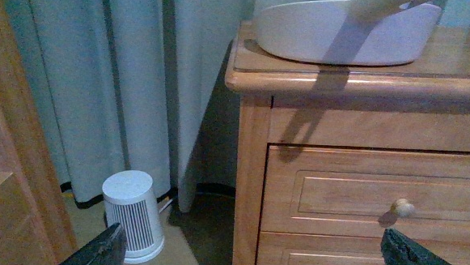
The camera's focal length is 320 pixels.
Question: In the gripper's own frame, what is the left/right and up/down move toward the beige dustpan seen at (346,30)? [m] No need to be exact.
Answer: Right: 0.12m / up: 0.03m

Question: By how much should the gripper move forward to bring its tips level with the beige dustpan seen at (346,30)? [m] No need to be exact.
Answer: About 0.30m

